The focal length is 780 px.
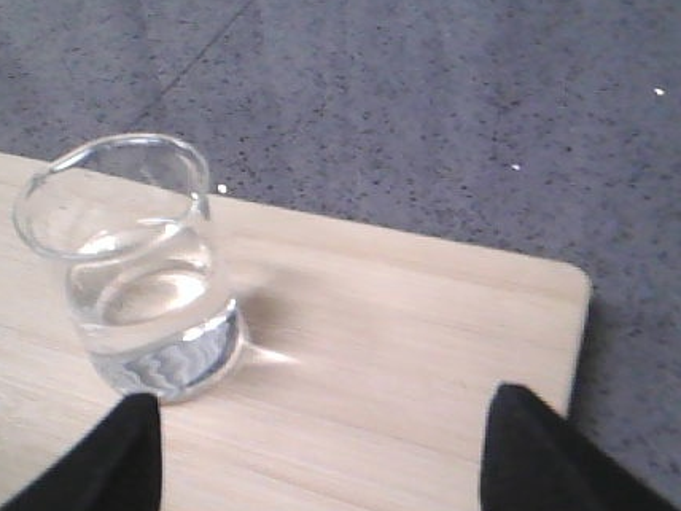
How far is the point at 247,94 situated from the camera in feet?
1.202

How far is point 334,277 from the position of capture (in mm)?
246

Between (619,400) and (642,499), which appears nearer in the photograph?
(642,499)

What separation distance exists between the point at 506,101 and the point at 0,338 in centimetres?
22.6

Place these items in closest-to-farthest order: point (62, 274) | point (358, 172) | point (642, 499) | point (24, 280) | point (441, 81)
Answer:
point (642, 499) → point (62, 274) → point (24, 280) → point (358, 172) → point (441, 81)

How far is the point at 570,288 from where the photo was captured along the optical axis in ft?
0.761

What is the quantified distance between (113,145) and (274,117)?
148 mm

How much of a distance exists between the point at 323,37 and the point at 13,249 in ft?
0.661

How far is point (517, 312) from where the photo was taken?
228 mm

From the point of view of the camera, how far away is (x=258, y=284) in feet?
0.811

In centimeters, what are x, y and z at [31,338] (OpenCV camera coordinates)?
(-9.5, 2.5, 24.0)

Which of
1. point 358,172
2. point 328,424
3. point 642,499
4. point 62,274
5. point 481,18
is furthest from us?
point 481,18

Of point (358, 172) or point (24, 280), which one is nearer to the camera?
point (24, 280)

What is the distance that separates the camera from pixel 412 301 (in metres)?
0.235

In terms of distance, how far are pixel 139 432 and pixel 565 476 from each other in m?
0.051

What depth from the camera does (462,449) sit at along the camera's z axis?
197 mm

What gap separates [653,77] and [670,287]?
0.131 metres

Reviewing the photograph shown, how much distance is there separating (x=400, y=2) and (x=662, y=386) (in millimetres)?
271

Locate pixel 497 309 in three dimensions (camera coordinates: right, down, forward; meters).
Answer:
(0.046, 0.016, 0.229)

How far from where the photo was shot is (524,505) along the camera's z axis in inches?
4.01

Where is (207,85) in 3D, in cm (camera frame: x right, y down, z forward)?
(-6.5, -8.3, 37.6)

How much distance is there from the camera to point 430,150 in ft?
1.053
